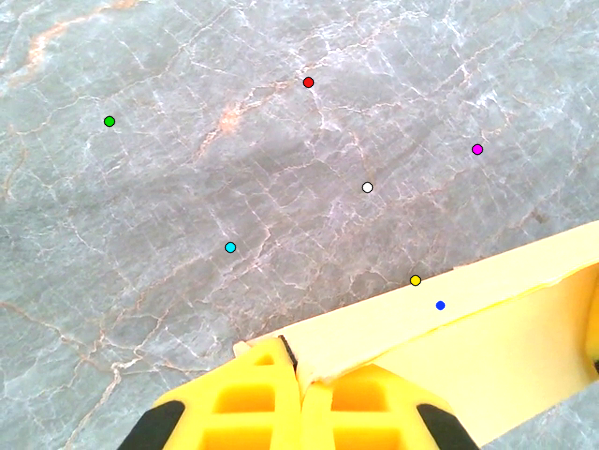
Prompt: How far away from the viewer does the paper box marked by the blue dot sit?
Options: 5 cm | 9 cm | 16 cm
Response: 9 cm

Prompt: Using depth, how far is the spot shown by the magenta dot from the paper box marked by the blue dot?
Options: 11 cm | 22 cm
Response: 22 cm

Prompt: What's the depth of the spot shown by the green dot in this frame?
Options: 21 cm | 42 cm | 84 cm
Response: 21 cm

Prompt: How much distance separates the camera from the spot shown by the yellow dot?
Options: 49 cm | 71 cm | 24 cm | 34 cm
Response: 24 cm

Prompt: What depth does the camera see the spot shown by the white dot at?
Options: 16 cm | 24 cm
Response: 24 cm

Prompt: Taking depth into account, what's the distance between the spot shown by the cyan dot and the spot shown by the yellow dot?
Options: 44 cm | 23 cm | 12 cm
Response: 12 cm

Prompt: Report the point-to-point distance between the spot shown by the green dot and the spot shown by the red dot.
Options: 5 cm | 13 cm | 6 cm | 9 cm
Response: 13 cm

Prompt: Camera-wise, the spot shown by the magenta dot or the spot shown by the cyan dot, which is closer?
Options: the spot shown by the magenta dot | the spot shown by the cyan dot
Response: the spot shown by the cyan dot

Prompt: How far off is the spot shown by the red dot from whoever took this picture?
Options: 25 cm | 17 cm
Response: 25 cm

